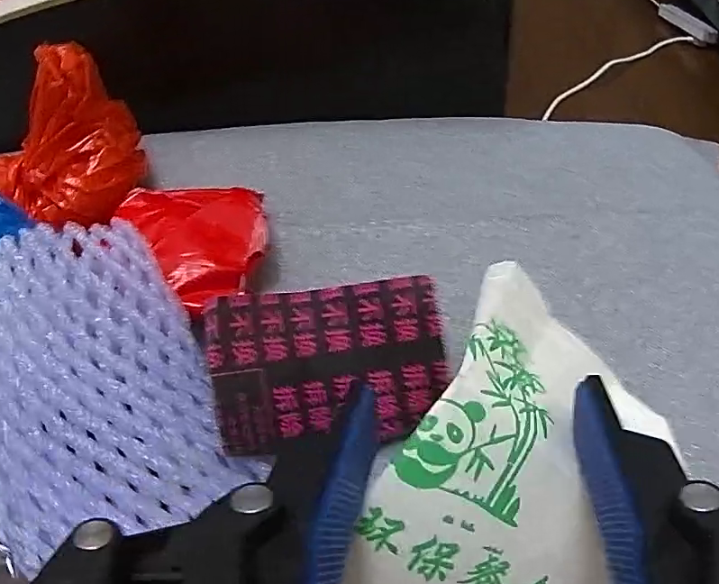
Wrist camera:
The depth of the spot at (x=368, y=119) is 29.1 cm.
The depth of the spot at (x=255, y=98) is 28.5 cm.
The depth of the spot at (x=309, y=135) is 28.2 cm.
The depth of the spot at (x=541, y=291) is 20.8 cm.
